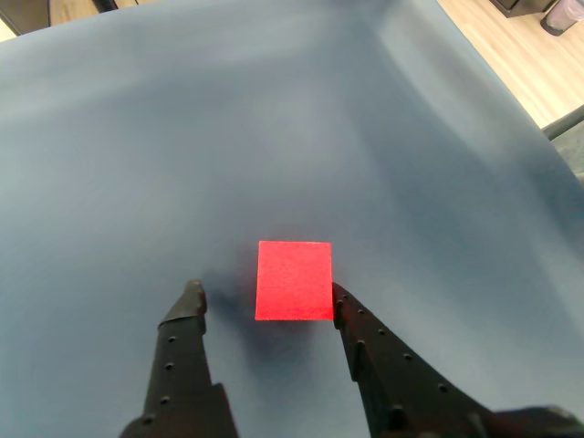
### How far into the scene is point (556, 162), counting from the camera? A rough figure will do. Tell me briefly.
Looks like 0.21 m.

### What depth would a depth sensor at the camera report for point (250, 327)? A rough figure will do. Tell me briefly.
About 0.16 m from the camera.

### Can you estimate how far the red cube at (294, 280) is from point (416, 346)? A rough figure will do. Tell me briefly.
Straight line: 0.08 m.

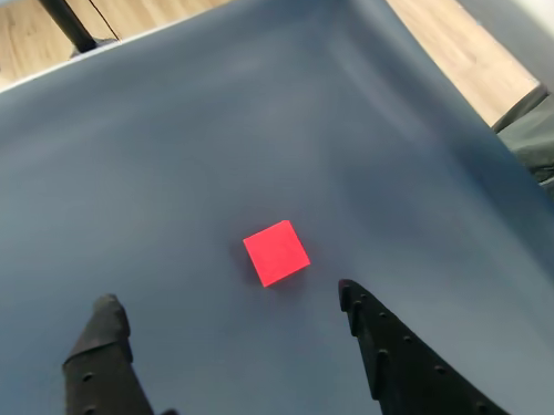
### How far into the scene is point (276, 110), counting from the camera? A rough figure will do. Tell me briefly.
Looks like 0.23 m.

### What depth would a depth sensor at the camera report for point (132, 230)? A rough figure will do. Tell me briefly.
About 0.20 m from the camera.

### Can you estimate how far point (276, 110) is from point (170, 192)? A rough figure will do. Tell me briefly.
Straight line: 0.08 m.

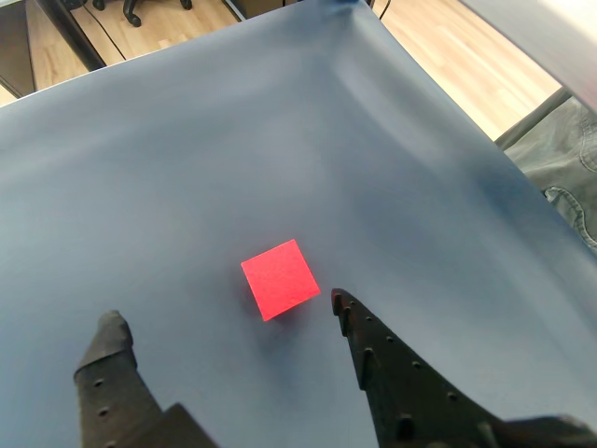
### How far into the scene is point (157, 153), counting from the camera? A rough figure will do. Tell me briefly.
Looks like 0.23 m.

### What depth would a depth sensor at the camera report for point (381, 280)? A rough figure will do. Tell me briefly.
About 0.20 m from the camera.

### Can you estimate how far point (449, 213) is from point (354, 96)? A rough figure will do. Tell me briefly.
Straight line: 0.11 m.

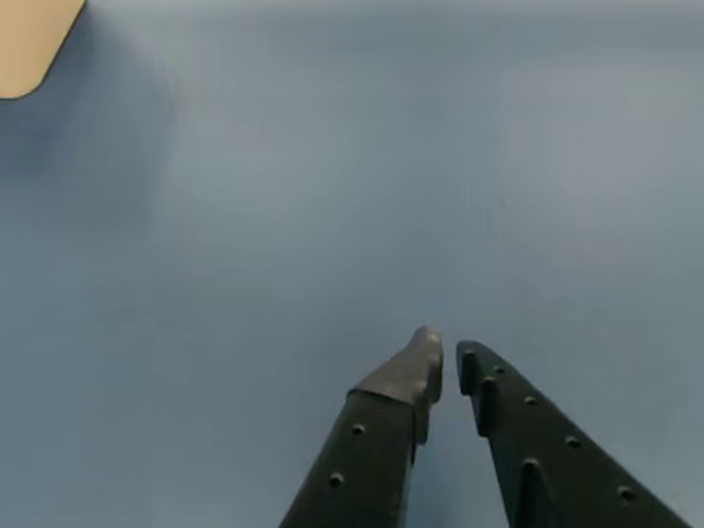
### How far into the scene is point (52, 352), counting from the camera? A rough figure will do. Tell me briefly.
Looks like 0.22 m.

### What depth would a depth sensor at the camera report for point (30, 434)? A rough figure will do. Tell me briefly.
About 0.21 m from the camera.

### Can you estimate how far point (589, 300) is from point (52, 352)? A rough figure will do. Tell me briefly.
Straight line: 0.18 m.

